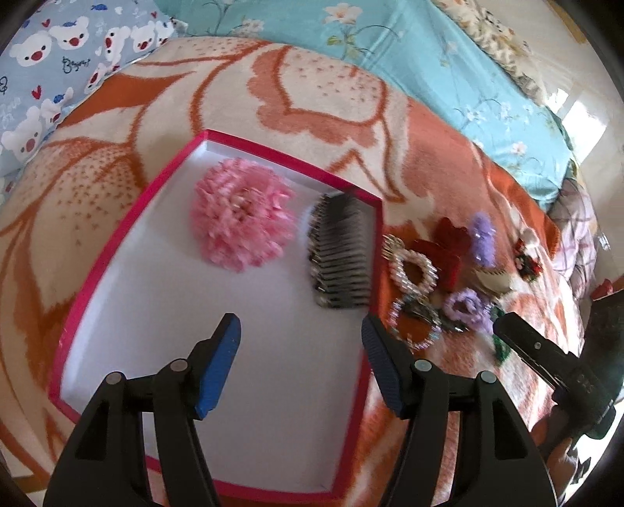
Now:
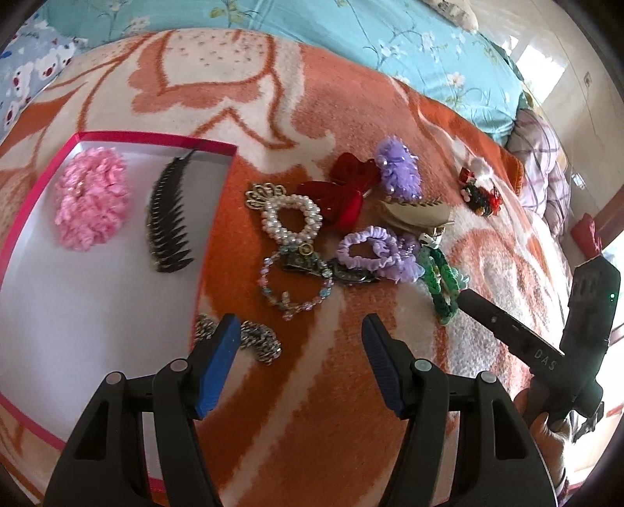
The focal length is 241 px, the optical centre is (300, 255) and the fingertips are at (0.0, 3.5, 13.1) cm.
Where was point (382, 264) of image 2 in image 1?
[473, 319]
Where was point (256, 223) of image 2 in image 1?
[387, 271]
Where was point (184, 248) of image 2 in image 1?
[359, 293]
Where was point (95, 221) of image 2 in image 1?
[258, 244]
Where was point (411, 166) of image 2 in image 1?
[492, 239]
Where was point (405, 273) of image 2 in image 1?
[485, 327]
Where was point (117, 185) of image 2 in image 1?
[282, 212]
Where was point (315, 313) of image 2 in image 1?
[426, 352]
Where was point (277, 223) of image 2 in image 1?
[404, 274]
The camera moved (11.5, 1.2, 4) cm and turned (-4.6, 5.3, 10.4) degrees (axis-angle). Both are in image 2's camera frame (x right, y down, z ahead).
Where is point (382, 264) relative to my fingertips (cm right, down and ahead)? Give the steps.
Same point in image 1: (473, 319)
Lens distortion: too large to triangulate
Depth by eye ≈ 19.3 cm
Right of the camera ≈ 6.9 cm
Down from the camera ≈ 0.7 cm
Offset = (right, down, depth) − fingertips = (6.9, 0.7, 19.3) − (0.0, 3.5, 13.1) = (6.9, -2.8, 6.2) cm
Between the fingers? no
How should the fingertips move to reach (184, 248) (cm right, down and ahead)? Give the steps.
Same point in image 1: (359, 293)
Lens distortion: too large to triangulate
Depth by eye ≈ 15.7 cm
Right of the camera ≈ -8.2 cm
Down from the camera ≈ -0.5 cm
Offset = (right, down, depth) − fingertips = (-8.2, -0.5, 15.7) − (0.0, 3.5, 13.1) = (-8.2, -4.0, 2.6) cm
Between the fingers? no
